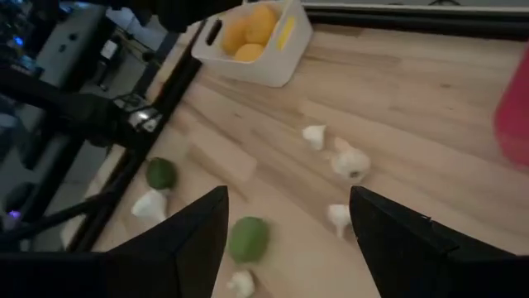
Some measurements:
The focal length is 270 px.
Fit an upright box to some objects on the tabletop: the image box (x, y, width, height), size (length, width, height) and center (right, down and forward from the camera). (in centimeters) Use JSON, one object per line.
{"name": "white garlic bulb", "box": [302, 125, 24, 26], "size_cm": [2.9, 2.9, 2.3], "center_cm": [7.2, -1.5, 36.1]}

